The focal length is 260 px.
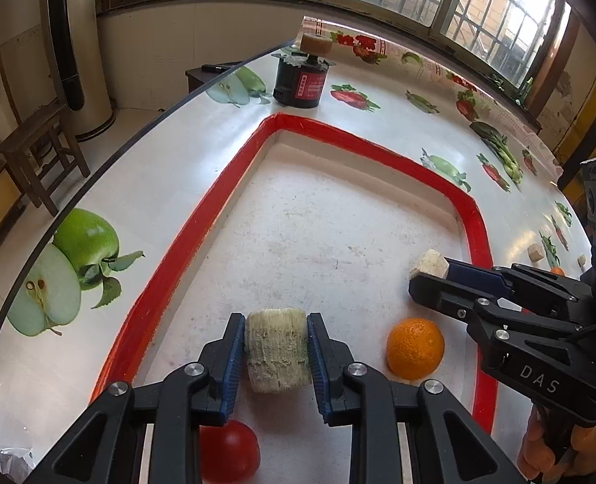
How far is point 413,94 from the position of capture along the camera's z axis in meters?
0.432

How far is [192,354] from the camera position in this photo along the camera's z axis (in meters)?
0.112

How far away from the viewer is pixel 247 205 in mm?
173

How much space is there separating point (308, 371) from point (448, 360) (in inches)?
4.31

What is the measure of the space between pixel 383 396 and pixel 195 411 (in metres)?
0.055

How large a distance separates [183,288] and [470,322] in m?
0.154

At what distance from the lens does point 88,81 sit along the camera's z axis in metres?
0.953

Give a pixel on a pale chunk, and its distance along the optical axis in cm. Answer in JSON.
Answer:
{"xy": [277, 350], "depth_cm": 10.0}

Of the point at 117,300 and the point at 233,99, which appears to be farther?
the point at 233,99

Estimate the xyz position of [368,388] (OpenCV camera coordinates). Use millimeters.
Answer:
(22, 43, 66)

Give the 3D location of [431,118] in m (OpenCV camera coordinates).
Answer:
(0.241, -0.220, 0.375)

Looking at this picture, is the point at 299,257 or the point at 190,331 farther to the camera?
the point at 299,257

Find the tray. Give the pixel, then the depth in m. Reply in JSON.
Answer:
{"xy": [478, 231], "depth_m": 0.189}

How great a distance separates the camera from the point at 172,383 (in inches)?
2.46

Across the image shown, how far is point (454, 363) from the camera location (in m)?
0.140

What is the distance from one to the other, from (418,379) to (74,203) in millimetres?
245

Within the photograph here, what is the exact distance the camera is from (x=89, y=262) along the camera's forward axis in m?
0.116

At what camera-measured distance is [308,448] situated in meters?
0.098

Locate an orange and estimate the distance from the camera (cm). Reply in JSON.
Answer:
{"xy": [415, 349], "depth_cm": 11.3}

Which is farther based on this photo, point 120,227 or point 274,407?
point 120,227

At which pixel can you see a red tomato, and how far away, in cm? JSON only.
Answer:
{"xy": [229, 452], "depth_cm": 7.1}
